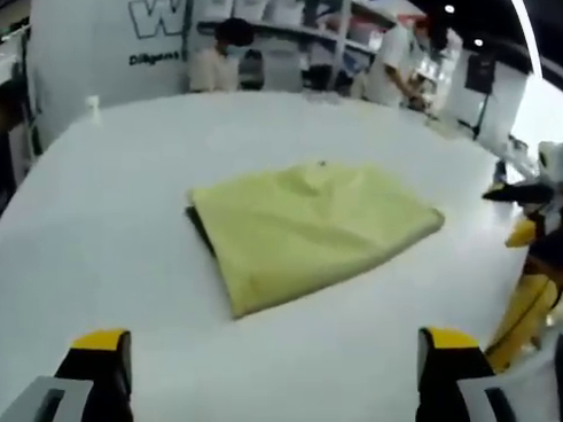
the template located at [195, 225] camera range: 11.4 inches
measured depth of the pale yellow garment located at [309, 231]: 11.9 inches
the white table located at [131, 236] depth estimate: 10.1 inches
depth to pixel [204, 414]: 5.0 inches
